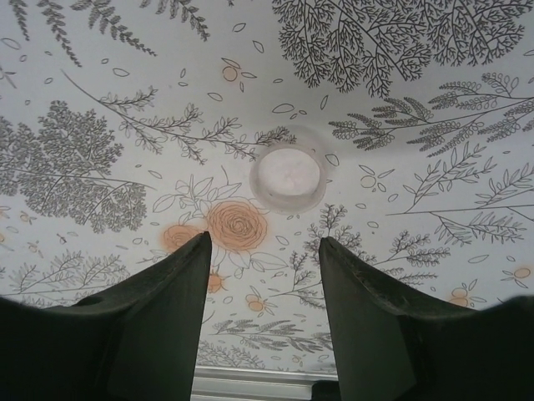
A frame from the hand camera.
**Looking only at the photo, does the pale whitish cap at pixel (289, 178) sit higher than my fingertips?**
Yes.

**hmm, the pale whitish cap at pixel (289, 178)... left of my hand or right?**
Right for the pale whitish cap at pixel (289, 178).

